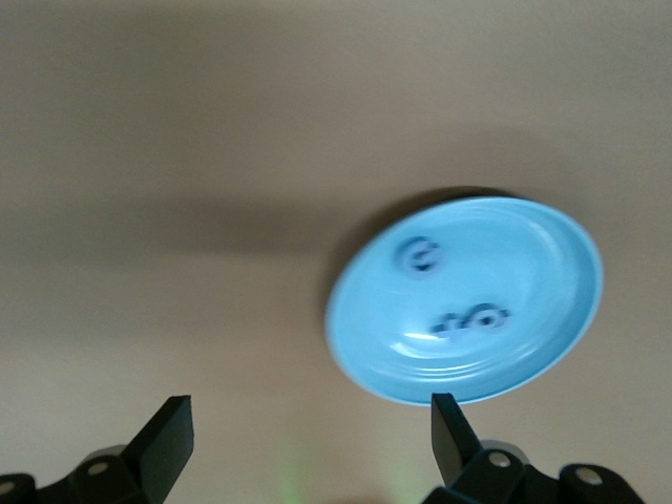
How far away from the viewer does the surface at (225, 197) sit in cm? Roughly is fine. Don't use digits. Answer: twenty-six centimetres
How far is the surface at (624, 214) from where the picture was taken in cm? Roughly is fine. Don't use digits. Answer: twenty-eight centimetres
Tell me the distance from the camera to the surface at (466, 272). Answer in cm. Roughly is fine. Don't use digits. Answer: thirty centimetres
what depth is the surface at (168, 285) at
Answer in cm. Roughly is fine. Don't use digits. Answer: twenty-nine centimetres
